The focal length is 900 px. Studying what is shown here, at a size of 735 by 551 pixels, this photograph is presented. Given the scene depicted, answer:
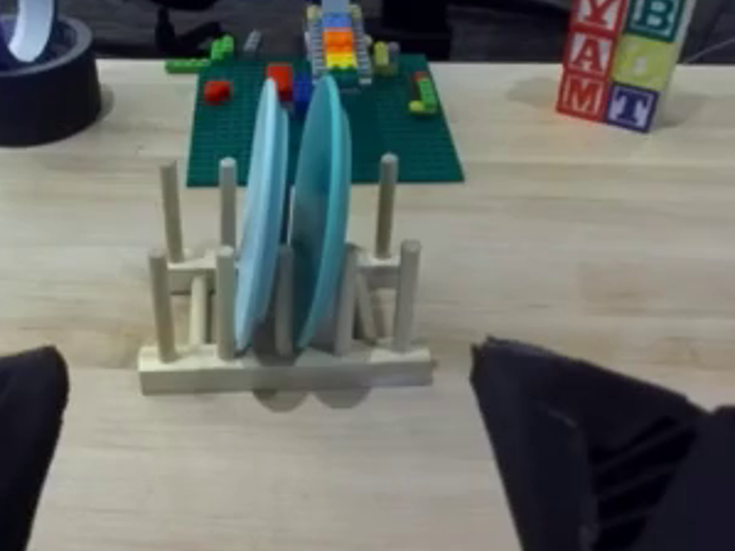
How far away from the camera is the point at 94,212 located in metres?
0.49

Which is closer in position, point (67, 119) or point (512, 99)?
point (67, 119)

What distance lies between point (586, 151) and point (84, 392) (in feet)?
1.10

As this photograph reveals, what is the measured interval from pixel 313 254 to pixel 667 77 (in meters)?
0.31

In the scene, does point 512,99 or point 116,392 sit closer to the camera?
point 116,392

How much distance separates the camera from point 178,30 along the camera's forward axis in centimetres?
226.2

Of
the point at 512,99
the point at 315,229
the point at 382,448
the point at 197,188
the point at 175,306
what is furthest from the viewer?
the point at 512,99

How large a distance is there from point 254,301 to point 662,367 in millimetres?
193

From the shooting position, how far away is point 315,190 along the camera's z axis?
341mm

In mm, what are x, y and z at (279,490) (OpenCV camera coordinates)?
(-35, 85, 350)

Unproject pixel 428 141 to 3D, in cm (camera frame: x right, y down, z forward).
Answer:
(3.6, -8.1, 55.7)

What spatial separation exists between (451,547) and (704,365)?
0.16 metres

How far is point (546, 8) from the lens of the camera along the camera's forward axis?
271.4cm

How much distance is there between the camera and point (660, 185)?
1.762ft

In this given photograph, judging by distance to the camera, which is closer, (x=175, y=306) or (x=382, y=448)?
(x=382, y=448)

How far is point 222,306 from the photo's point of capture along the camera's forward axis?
1.227 feet

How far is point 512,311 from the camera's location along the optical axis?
1.454 ft

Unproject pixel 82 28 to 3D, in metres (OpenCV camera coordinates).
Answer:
(-0.186, -0.162, 0.573)

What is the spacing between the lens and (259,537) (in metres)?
0.33

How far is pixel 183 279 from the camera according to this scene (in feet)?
1.42

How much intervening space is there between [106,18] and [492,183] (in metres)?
2.18

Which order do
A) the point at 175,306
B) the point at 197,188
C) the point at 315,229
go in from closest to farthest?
the point at 315,229 → the point at 175,306 → the point at 197,188

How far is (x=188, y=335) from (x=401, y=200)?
0.16 metres
